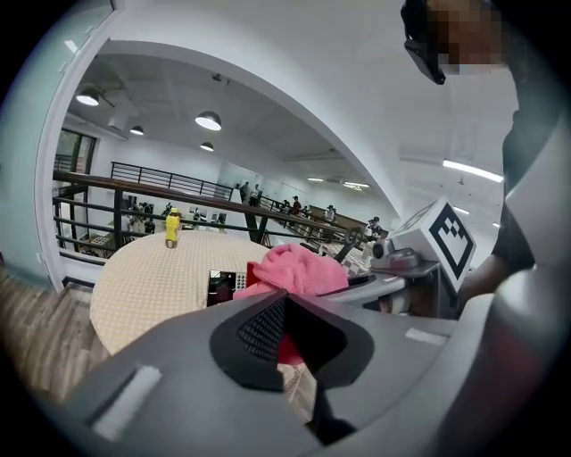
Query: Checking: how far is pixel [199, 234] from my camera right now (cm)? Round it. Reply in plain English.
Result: Relative to the camera, pixel [199, 234] sits at a depth of 94 cm.
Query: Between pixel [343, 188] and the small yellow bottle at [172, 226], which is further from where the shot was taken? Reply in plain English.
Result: Between pixel [343, 188] and the small yellow bottle at [172, 226], the one that lies farther from the camera is pixel [343, 188].
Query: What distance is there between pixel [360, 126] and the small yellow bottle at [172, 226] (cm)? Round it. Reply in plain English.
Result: Measured point to point, pixel [360, 126] and the small yellow bottle at [172, 226] are 308 cm apart.
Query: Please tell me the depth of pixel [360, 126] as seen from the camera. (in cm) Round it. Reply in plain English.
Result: Pixel [360, 126] sits 198 cm from the camera.
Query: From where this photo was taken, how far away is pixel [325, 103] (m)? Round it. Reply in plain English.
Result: From the viewpoint of this photo, pixel [325, 103] is 1.41 m away.
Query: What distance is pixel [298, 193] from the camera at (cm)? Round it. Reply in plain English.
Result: From where the picture was taken, pixel [298, 193] is about 775 cm away.
